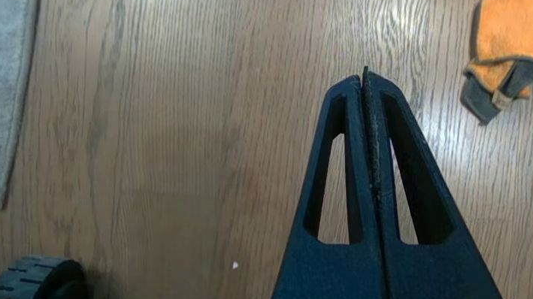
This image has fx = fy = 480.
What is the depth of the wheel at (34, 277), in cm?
54.8
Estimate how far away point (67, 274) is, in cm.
55.2
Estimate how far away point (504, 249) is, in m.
0.602
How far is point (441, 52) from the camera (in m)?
0.620
